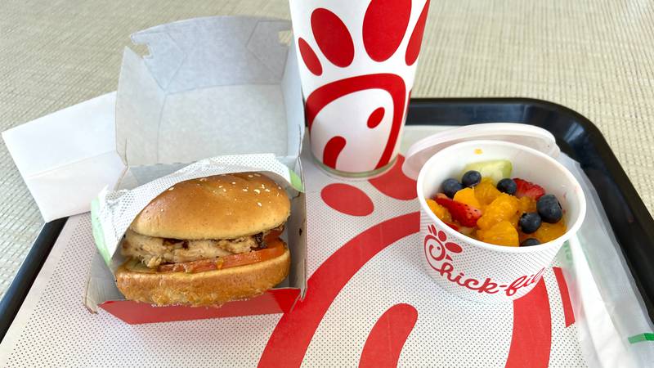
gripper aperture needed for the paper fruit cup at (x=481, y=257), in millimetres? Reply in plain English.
It measures about 101 mm.

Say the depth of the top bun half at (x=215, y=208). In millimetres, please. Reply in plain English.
Around 346 mm.

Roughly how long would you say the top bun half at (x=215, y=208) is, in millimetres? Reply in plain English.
Looks like 94 mm.

